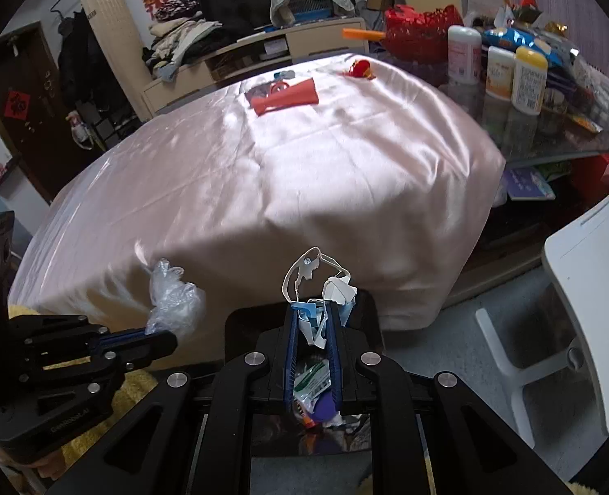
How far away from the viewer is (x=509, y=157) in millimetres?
335

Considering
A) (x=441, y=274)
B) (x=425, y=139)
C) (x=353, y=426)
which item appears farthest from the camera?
(x=353, y=426)

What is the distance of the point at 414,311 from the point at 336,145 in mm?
241

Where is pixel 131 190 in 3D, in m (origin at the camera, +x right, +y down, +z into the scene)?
(-0.245, -0.081, 0.289)

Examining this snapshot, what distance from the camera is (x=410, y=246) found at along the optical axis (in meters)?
0.21

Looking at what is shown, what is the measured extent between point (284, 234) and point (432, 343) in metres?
0.42

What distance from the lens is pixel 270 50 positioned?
3.903 feet

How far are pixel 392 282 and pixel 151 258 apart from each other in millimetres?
246

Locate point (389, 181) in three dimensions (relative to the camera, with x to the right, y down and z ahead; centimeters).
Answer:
(6.4, -5.0, 17.7)

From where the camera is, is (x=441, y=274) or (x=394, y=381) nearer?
(x=394, y=381)

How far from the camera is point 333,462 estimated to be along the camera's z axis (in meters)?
0.33

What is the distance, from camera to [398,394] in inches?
2.36

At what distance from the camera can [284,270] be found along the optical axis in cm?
23.2

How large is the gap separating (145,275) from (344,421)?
392 mm

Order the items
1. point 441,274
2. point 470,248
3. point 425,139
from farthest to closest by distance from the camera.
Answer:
point 441,274 → point 470,248 → point 425,139

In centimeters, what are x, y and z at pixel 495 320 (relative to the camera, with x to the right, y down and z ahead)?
(41.2, 15.7, 41.2)

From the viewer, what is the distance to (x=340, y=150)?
213mm

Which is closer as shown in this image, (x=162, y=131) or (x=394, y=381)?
(x=394, y=381)

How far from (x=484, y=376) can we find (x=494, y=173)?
16.59 inches

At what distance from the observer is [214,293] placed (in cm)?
25.2

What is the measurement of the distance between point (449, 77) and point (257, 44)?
1.48 meters

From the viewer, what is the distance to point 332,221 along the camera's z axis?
0.19m

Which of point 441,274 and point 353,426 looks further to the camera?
point 353,426
